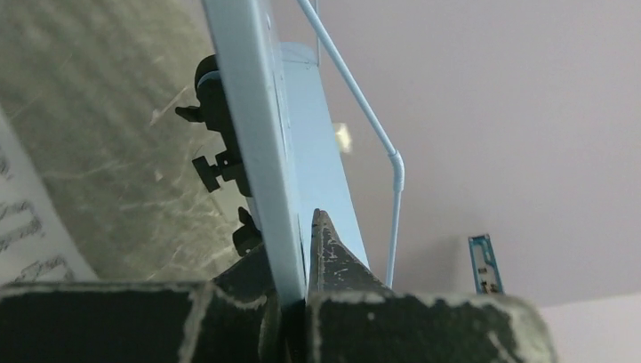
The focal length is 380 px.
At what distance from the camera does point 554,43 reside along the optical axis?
57.8cm

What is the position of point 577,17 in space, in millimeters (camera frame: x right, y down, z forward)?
(383, -244, 553)

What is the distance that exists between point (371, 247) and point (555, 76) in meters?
0.510

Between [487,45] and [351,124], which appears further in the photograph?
[351,124]

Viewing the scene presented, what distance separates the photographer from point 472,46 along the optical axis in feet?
1.949

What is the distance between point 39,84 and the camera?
35.0 centimetres

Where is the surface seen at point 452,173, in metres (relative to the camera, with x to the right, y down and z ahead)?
(0.258, -0.015, 0.747)

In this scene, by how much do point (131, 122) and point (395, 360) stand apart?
470 mm

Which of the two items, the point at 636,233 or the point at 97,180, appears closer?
the point at 97,180

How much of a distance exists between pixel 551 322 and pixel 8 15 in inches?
44.79

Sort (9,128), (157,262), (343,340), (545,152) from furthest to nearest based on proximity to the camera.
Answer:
(545,152) > (157,262) > (9,128) > (343,340)

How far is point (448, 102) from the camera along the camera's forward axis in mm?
655

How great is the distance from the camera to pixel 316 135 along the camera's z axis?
0.920 feet

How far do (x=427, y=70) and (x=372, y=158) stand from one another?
7.83 inches

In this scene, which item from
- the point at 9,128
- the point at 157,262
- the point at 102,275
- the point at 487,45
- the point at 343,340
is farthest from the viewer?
the point at 487,45

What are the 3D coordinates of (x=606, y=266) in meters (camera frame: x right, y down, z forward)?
(0.650, 0.193, 0.855)

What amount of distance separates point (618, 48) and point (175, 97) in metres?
0.664

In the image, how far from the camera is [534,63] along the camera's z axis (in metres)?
0.600

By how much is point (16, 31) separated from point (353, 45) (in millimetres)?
432

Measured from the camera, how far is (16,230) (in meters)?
0.303

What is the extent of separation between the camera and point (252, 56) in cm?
5.1

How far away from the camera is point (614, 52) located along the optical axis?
57.6 cm
